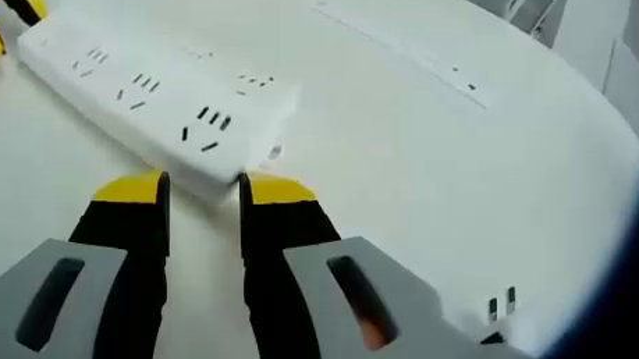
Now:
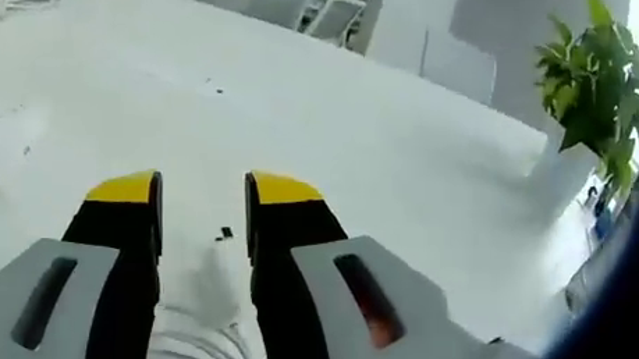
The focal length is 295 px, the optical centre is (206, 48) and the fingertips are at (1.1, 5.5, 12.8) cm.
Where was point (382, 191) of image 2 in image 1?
out of view
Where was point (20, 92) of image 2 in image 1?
[250, 56]
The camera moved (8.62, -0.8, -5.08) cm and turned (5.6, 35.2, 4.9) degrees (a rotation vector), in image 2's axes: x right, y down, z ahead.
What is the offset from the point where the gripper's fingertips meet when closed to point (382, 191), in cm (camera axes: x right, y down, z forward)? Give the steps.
Match in image 1: out of view, so can't triangulate
Depth by eye: about 24.4 cm
Right of the camera: about 18.5 cm
Down from the camera: about 15.1 cm
From the fingertips = (right, down, depth) - fingertips = (18.5, 15.1, 24.4) - (1.1, 5.5, 12.8) = (17.4, 9.6, 11.6) cm
Between the fingers? no
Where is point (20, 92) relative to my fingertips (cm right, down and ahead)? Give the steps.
Match in image 1: (250, 56)
Lens distortion: too large to triangulate
Depth by eye: about 26.1 cm
Right of the camera: about -19.4 cm
Down from the camera: about 4.6 cm
From the fingertips = (right, down, depth) - fingertips = (-19.4, 4.6, 26.1) - (1.1, 5.5, 12.8) = (-20.5, -0.9, 13.3) cm
Between the fingers? no
